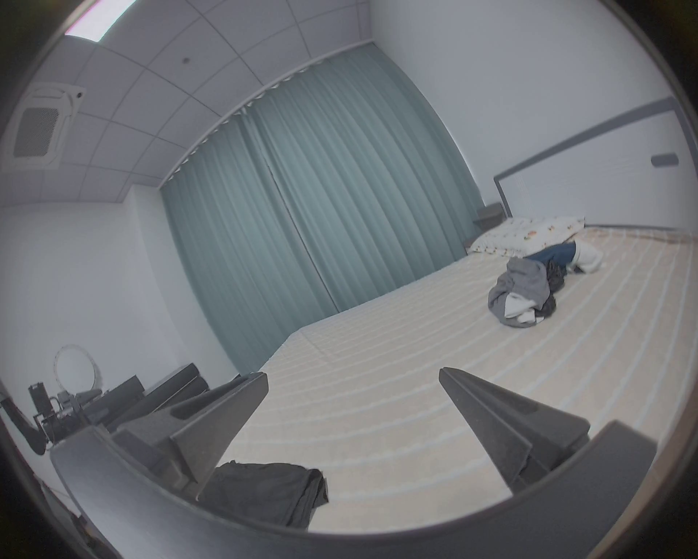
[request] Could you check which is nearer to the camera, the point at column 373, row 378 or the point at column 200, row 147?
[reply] The point at column 373, row 378
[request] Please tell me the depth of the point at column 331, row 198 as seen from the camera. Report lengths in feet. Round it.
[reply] 5 feet
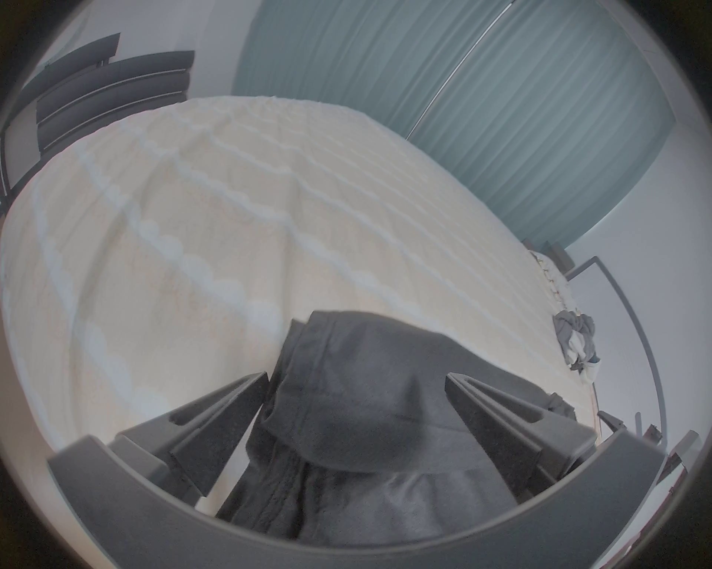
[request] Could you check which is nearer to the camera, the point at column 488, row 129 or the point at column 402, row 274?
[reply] The point at column 402, row 274
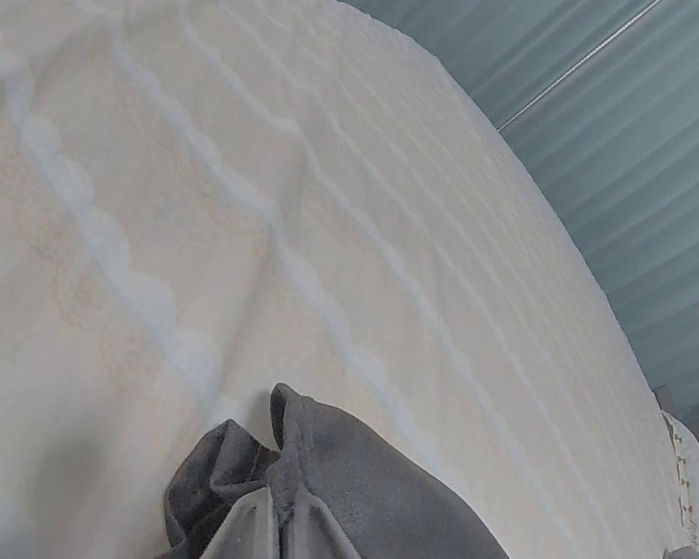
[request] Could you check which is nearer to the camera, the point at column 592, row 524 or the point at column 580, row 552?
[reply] The point at column 580, row 552
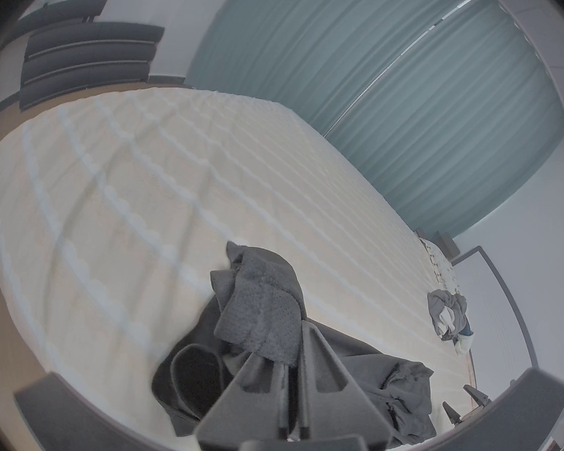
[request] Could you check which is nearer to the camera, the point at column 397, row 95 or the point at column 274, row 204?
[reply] The point at column 274, row 204
